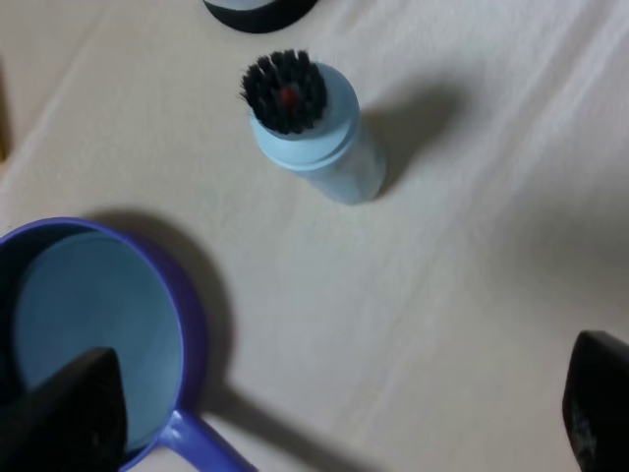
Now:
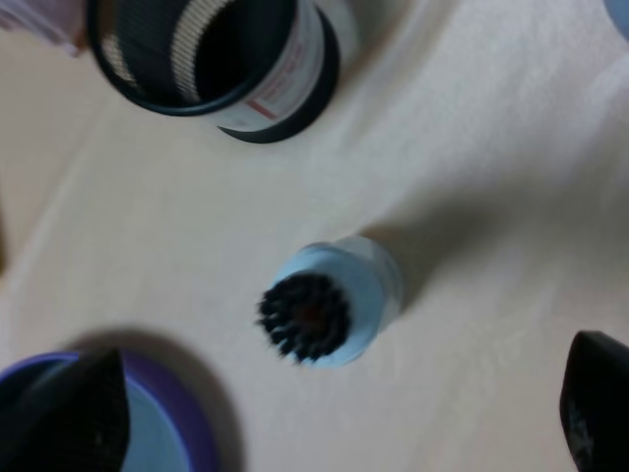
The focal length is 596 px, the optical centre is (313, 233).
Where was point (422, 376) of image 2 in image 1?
[399, 251]
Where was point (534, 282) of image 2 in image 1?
[507, 163]
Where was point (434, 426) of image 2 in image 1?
[408, 297]
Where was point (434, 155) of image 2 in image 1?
[421, 45]
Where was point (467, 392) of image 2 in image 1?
[440, 266]
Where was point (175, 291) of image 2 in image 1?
[171, 174]
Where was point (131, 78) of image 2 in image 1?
out of view
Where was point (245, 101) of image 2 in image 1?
out of view
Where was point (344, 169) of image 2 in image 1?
[335, 59]
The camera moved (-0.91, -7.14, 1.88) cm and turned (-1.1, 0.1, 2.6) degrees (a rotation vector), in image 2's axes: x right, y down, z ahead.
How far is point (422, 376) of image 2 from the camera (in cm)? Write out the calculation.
Match in image 1: (399, 251)
Lens distortion: small
Without the rotation = (399, 251) rotated by (1.1, -0.1, -2.6) degrees = (398, 236)
Parallax in y = 236 - 376 = -140 px
Pixels from centre = 236 - 233 = 3 px
Depth = (focal length * move down - pixels from centre * move ahead) / parallax = (596 * (-7.14) - 3 * 1.88) / (-140) = (-4255.44 - 5.64) / (-140) = -4261.08 / (-140) = 30.4 cm
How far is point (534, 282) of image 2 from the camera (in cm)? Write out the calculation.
Match in image 1: (507, 163)
Lens distortion: small
Without the rotation = (507, 163) rotated by (1.1, -0.1, -2.6) degrees = (503, 143)
Parallax in y = 143 - 282 = -139 px
Pixels from centre = 143 - 233 = -90 px
Depth = (focal length * move down - pixels from centre * move ahead) / parallax = (596 * (-7.14) - (-90) * 1.88) / (-139) = (-4255.44 - (-169.2)) / (-139) = -4086.24 / (-139) = 29.4 cm
